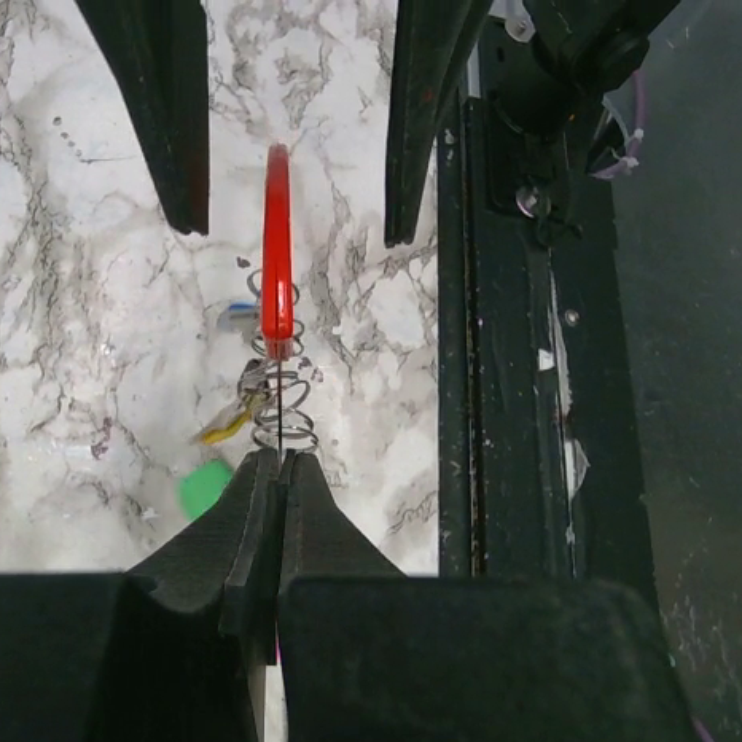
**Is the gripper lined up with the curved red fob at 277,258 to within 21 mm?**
Nope

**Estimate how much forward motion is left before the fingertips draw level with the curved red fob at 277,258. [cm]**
2.2

